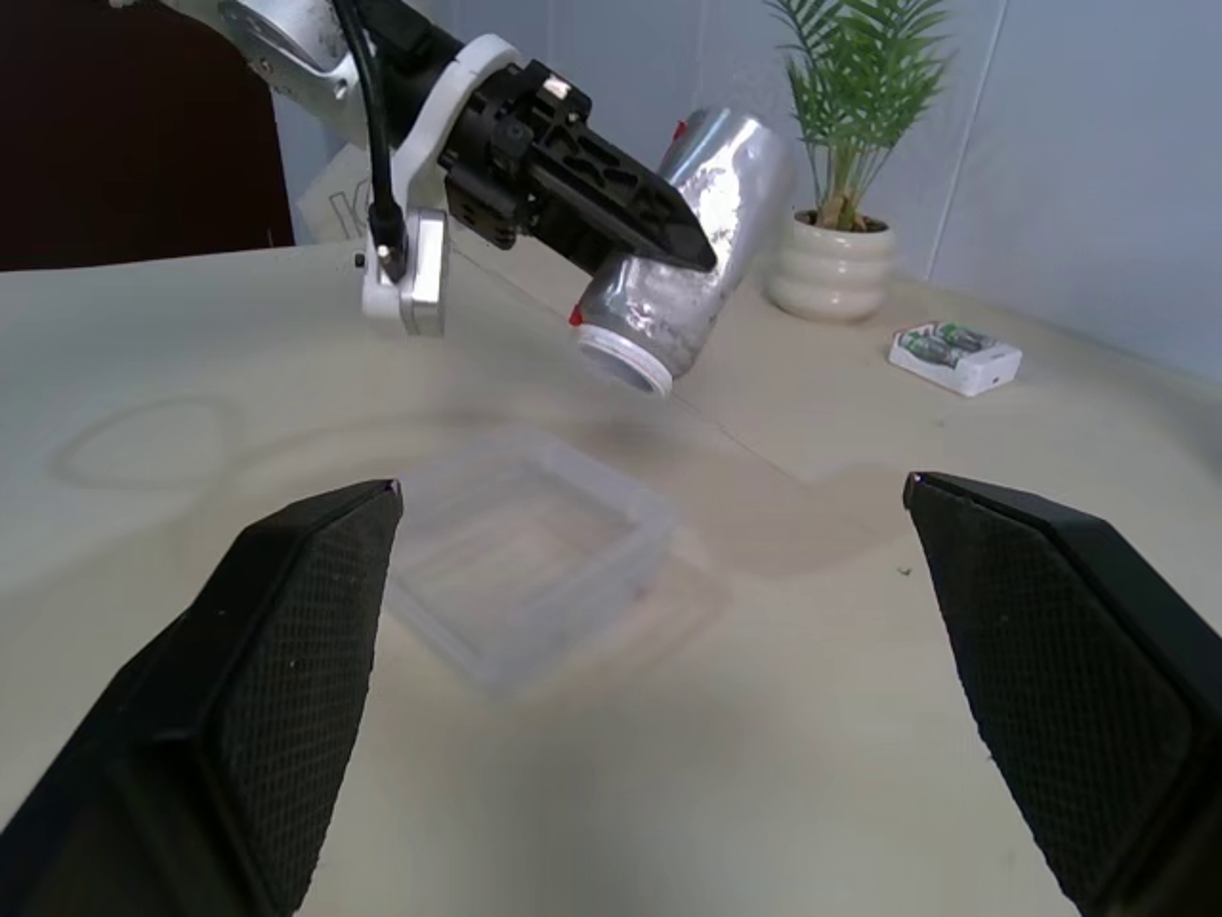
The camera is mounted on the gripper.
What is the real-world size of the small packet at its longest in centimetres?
Based on the photo, the length of the small packet is estimated at 9.1 centimetres.

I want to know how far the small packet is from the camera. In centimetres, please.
The camera sees the small packet at a depth of 54.8 centimetres.

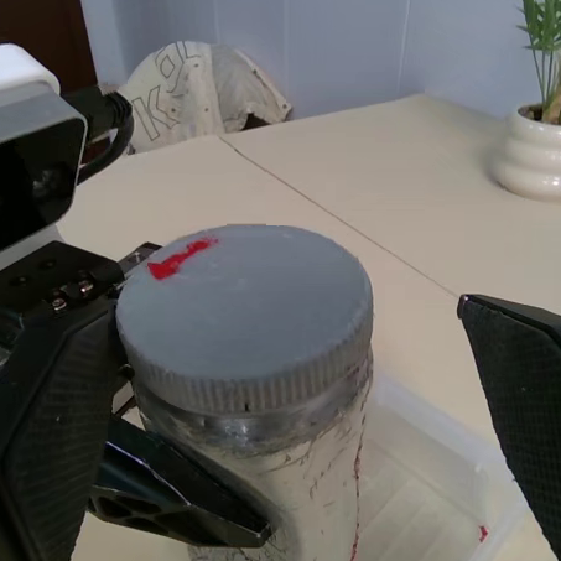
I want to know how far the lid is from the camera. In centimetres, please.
The camera sees the lid at a depth of 9.1 centimetres.

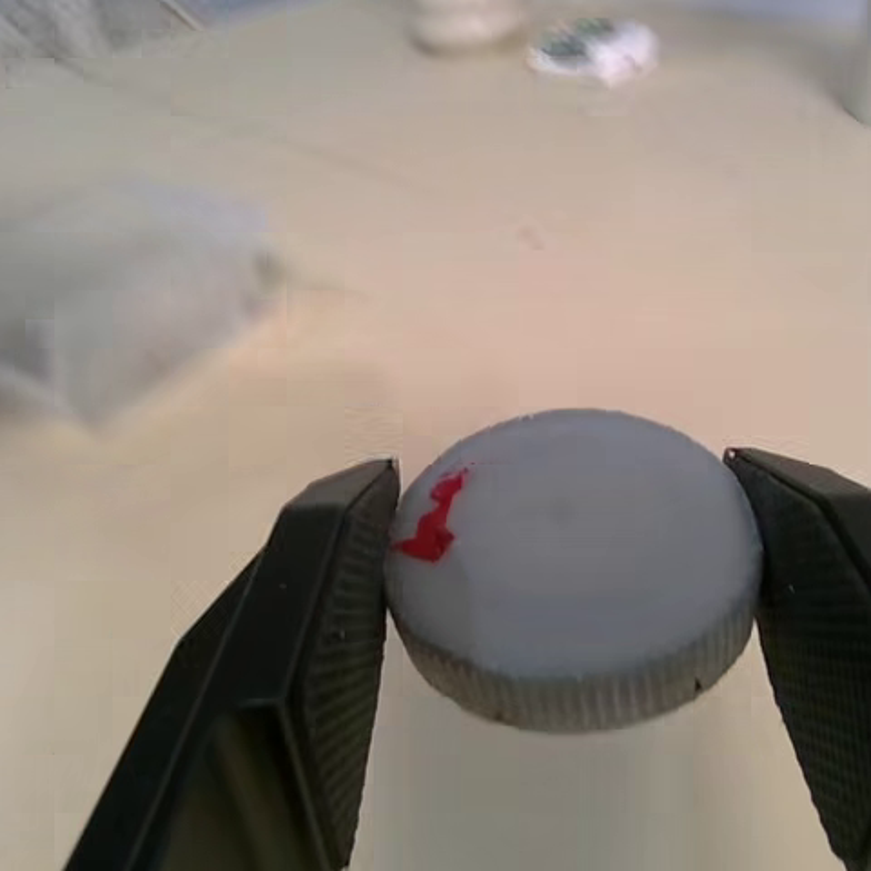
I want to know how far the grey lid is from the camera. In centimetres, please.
The camera sees the grey lid at a depth of 8.3 centimetres.

